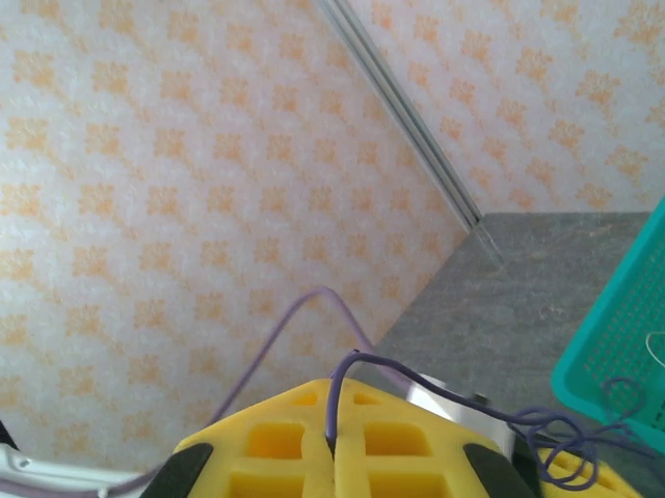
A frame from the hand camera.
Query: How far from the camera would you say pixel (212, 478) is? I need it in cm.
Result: Approximately 5.5 cm.
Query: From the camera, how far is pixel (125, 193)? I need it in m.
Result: Approximately 0.629 m.
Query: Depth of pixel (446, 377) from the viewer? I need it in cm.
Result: Approximately 62.9 cm.
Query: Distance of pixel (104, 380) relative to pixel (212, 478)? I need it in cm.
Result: Approximately 69.5 cm.
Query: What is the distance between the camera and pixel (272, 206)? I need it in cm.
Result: Approximately 73.7 cm.
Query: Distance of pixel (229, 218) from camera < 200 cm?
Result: Yep.
